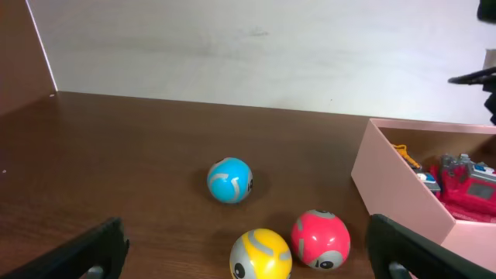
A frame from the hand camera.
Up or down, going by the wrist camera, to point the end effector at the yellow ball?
For the fingers to point right at the yellow ball, the wrist-cam view says move down.

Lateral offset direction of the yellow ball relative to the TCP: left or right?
In this image, the yellow ball sits on the gripper's right.

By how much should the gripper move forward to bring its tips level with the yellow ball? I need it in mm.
The axial distance from the jaws to the yellow ball is 79 mm.

